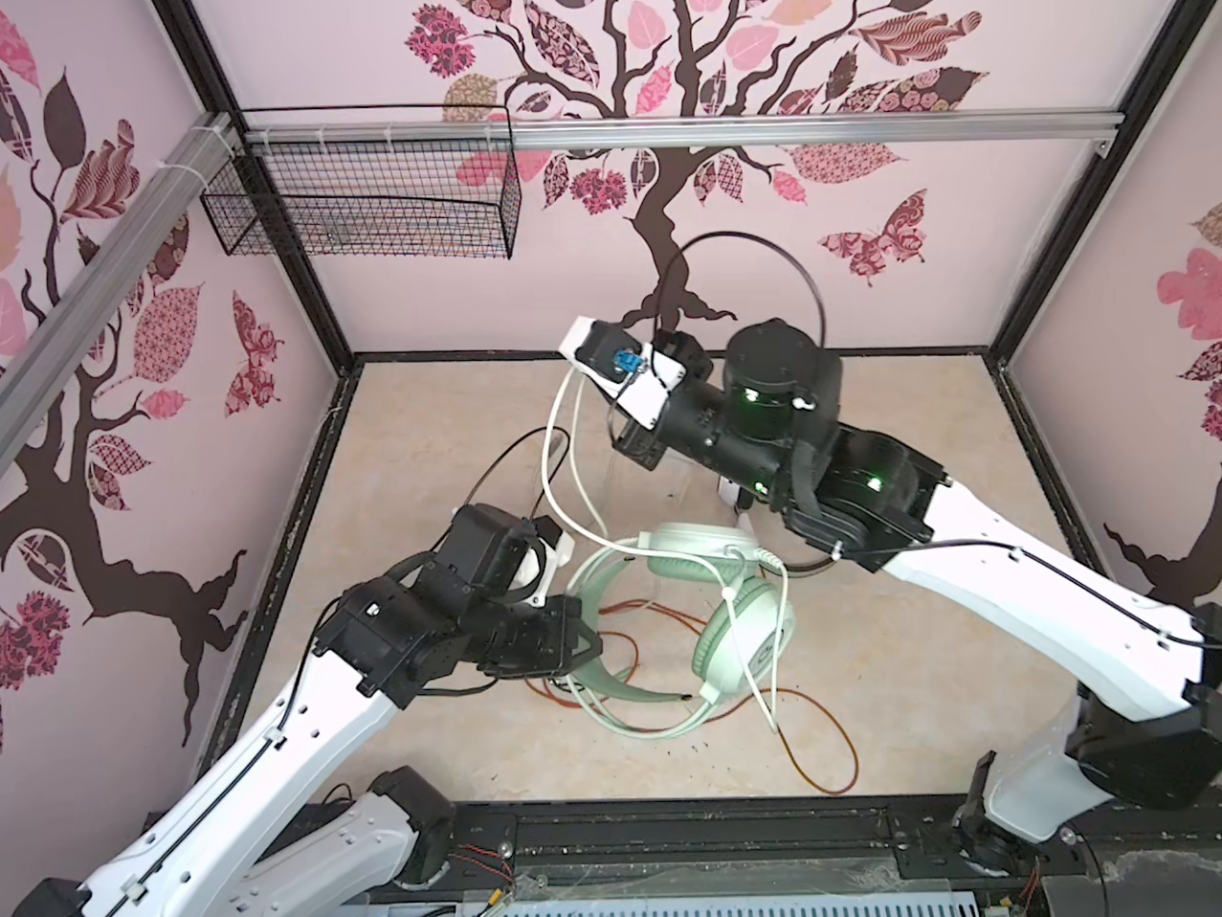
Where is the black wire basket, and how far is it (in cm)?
(353, 182), 96.2 cm
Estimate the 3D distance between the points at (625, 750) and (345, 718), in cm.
45.7
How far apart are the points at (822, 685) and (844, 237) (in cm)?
68.1
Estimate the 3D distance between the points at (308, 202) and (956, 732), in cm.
129.5
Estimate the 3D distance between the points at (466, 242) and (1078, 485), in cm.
99.5
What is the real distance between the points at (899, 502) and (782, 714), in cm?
51.7
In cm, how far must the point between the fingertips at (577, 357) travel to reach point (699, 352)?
10.9
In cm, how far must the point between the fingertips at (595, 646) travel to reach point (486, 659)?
15.4
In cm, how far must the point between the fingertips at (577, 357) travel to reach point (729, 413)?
18.1
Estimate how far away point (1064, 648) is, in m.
0.436
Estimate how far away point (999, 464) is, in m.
1.093
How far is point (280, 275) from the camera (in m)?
1.077
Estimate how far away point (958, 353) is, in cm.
126.2
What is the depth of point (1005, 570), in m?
0.429
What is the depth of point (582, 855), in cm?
76.4
